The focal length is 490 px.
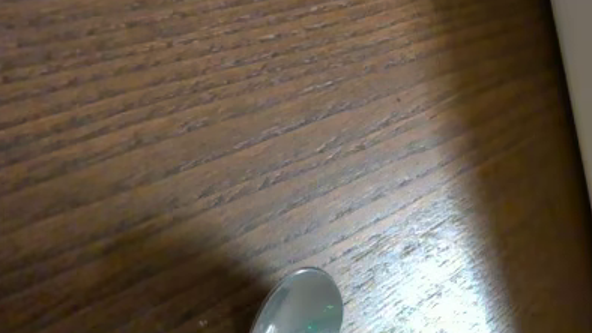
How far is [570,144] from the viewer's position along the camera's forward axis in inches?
7.14

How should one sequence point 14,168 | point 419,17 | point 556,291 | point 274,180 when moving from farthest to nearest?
1. point 556,291
2. point 419,17
3. point 274,180
4. point 14,168

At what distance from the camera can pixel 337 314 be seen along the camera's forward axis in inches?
4.82

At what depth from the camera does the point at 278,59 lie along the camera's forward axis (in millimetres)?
119

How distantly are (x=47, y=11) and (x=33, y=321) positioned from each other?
56 millimetres

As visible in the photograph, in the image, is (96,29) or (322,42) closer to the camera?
(96,29)

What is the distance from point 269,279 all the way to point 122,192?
0.125ft

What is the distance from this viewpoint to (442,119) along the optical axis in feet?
0.478

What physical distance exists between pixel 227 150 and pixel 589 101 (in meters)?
0.134

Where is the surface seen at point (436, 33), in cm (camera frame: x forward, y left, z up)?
(14.5, -4.2, 4.0)

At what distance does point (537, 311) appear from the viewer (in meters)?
0.170

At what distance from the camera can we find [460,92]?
0.492 ft

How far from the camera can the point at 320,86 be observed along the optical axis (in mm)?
124

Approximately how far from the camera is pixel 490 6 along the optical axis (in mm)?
158

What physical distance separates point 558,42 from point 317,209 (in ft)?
0.406

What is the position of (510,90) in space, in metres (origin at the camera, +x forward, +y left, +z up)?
(0.162, -0.074, 0.027)

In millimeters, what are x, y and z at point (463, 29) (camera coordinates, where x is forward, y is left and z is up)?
(151, -53, 44)

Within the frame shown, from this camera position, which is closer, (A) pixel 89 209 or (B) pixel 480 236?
(A) pixel 89 209

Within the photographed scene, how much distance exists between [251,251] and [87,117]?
0.044 meters

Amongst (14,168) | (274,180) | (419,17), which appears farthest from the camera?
(419,17)

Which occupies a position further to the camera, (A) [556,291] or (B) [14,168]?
(A) [556,291]

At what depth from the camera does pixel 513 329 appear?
16.2 cm

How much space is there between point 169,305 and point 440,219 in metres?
0.082
